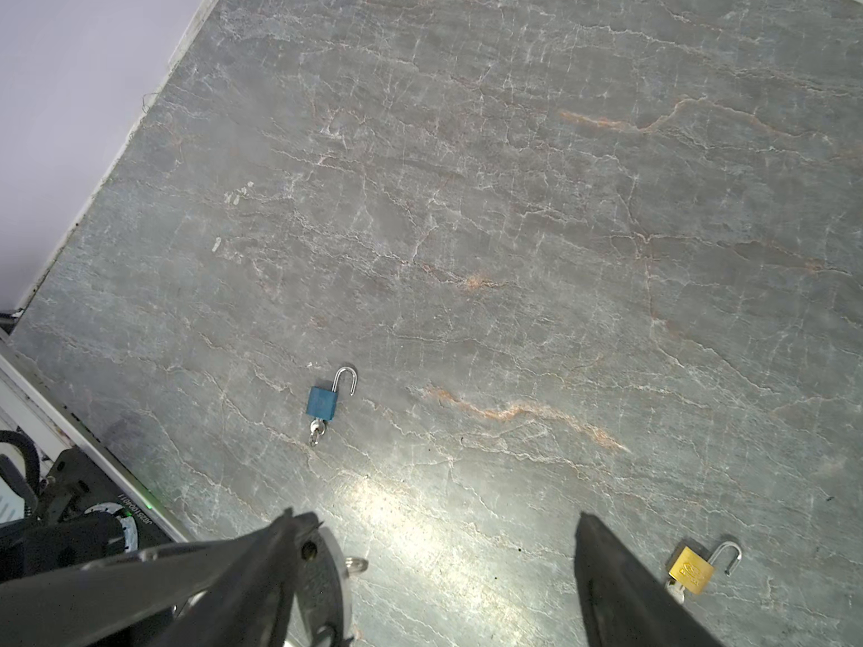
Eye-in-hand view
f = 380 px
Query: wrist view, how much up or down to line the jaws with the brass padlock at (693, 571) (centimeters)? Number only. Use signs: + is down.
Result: 19.9
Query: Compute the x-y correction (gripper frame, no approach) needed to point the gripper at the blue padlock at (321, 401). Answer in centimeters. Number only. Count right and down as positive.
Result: [-10.1, 13.0]
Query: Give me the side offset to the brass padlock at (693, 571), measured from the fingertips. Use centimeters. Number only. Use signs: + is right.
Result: 19.8
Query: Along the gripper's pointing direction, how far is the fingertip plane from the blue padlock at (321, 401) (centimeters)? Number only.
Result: 22.0
